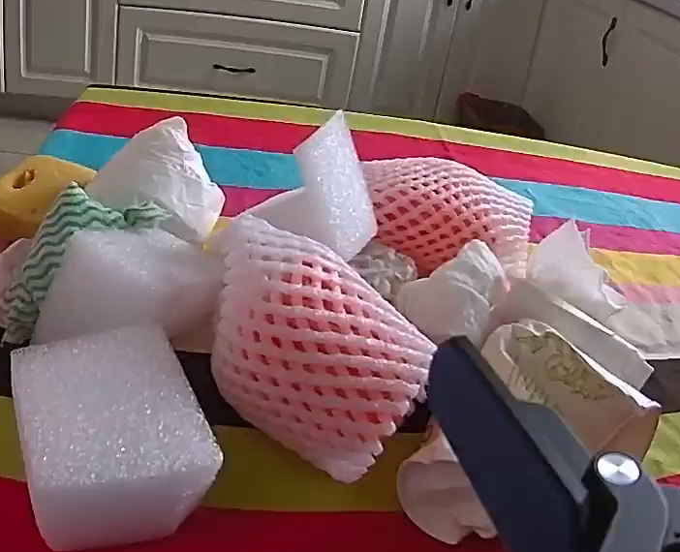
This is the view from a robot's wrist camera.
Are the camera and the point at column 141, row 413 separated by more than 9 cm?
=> yep
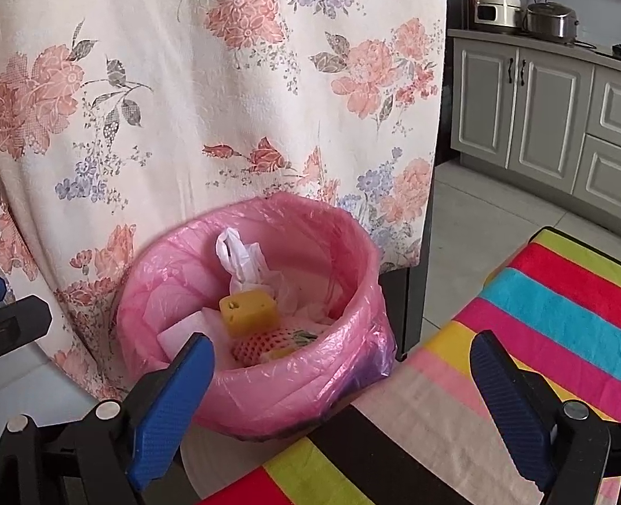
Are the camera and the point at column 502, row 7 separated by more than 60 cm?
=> yep
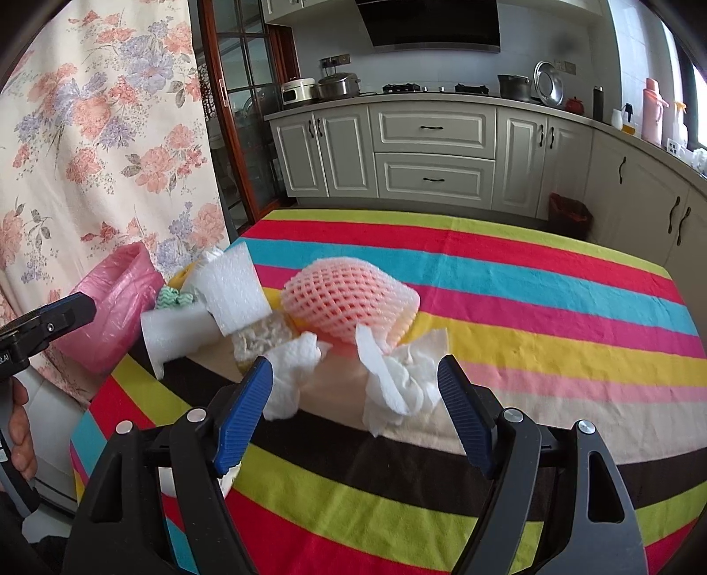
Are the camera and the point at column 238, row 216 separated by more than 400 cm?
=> nope
